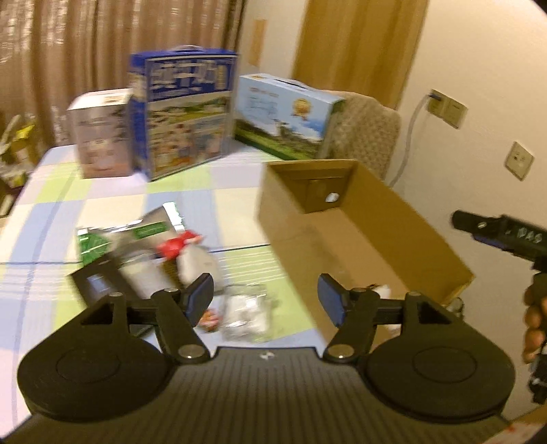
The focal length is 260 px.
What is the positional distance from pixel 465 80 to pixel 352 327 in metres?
0.963

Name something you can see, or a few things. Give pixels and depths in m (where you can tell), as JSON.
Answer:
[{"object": "black flat box", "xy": [99, 280], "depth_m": 0.286}, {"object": "clear plastic bag", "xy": [246, 314]}, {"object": "open cardboard box", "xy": [393, 219], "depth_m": 0.439}, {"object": "checked tablecloth", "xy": [51, 191], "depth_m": 0.439}]

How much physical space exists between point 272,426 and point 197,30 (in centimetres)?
157.7

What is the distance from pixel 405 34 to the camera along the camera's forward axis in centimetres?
67.3

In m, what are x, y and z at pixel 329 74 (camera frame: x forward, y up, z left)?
(0.732, 0.468, -0.203)

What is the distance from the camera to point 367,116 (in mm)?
832

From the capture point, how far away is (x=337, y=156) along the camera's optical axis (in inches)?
34.49

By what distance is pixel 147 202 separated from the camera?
484mm

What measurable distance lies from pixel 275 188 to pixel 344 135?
0.568m

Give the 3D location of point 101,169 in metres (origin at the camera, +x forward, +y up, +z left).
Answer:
(0.496, 0.109, 0.384)

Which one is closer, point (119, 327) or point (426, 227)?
point (119, 327)

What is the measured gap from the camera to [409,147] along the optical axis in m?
0.885

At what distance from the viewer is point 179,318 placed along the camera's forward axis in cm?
7.7

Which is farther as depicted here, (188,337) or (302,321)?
(302,321)

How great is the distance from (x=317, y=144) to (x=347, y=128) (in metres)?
0.280

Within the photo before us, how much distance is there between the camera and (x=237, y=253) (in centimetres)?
43.2

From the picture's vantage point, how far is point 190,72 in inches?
17.32

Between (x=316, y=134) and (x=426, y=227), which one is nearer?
(x=426, y=227)
